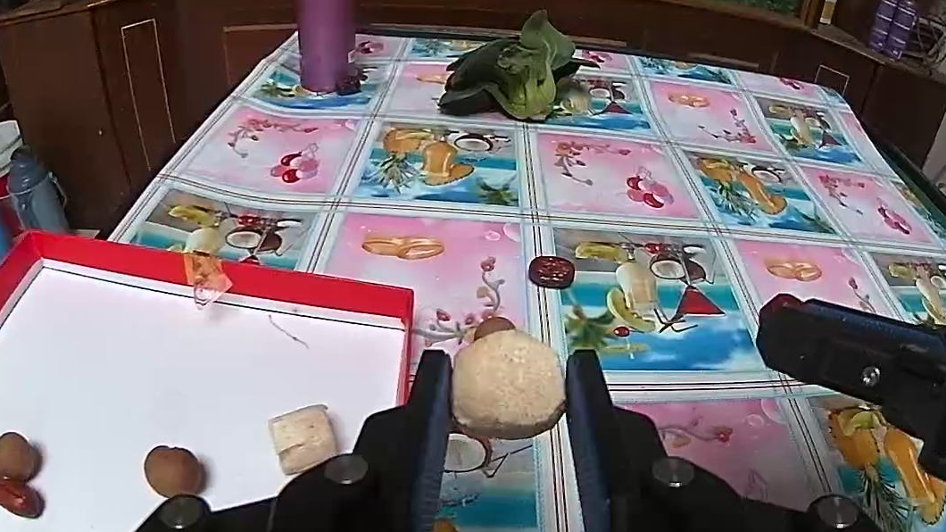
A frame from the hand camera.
1. Where would the low wooden cabinet @ column 153, row 62 land, bottom or top, once the image is given a quarter-turn counterclockwise?
bottom
2. If the robot was trying to centre the low wooden cabinet @ column 153, row 62, did its aim overshoot to the left?
no
